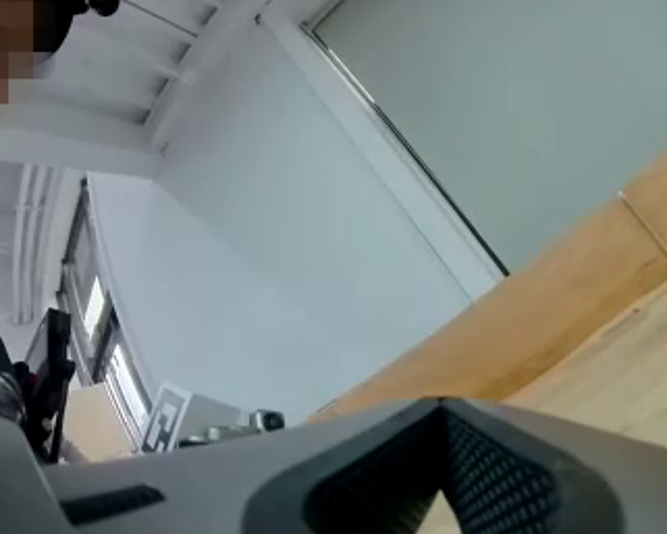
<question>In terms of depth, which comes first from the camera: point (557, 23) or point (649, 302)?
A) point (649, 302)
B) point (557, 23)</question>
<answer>A</answer>
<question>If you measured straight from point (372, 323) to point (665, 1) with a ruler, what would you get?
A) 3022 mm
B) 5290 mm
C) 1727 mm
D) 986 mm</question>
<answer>C</answer>
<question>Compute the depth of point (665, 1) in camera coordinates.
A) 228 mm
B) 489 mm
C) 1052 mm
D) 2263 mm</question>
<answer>B</answer>
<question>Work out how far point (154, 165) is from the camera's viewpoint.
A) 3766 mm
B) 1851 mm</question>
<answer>B</answer>
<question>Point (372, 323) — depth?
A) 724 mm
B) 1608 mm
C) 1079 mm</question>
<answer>C</answer>
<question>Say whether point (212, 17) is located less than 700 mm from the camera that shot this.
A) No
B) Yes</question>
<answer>A</answer>
